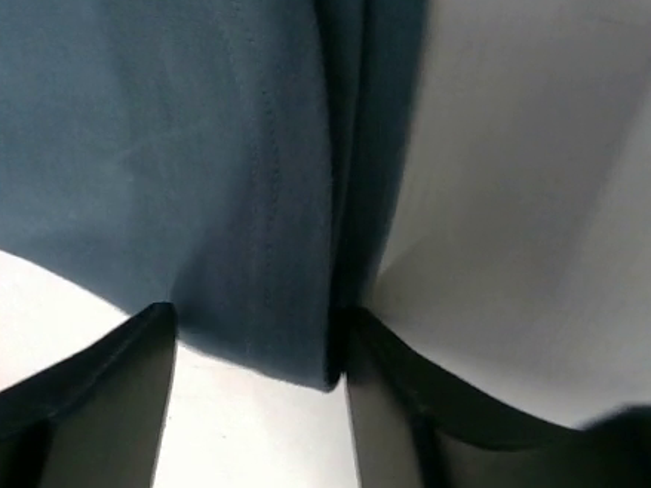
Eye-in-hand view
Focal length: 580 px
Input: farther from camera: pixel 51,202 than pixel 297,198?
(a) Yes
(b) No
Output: a
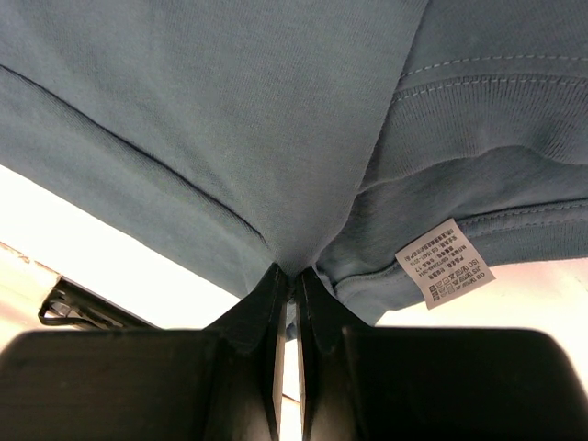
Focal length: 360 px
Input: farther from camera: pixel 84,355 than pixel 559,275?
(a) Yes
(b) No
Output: b
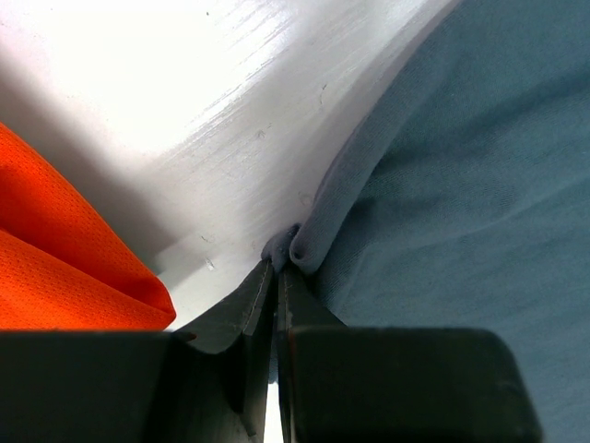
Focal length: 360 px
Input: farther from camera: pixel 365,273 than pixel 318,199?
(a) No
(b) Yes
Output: b
